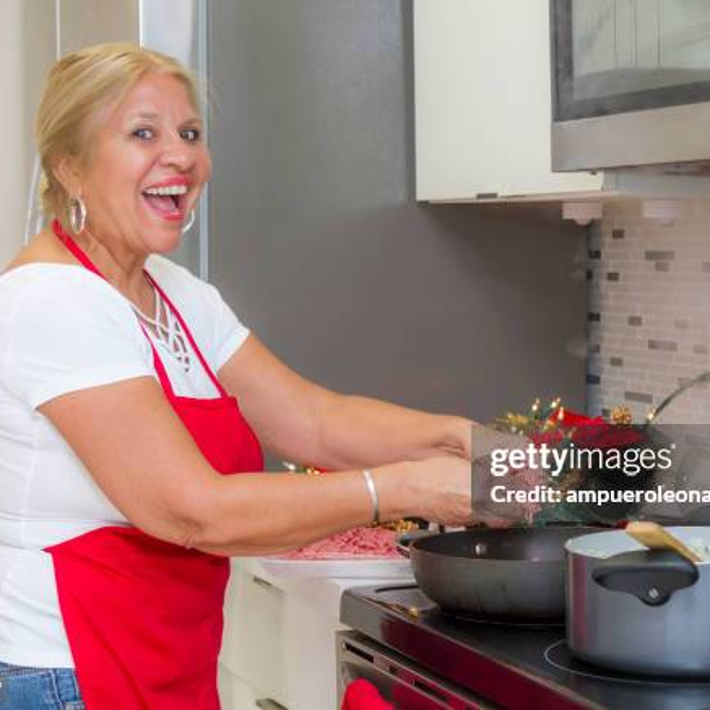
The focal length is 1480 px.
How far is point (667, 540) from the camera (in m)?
1.471
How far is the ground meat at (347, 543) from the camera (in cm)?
223.2
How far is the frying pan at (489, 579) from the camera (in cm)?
172.7
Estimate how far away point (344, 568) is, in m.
2.127
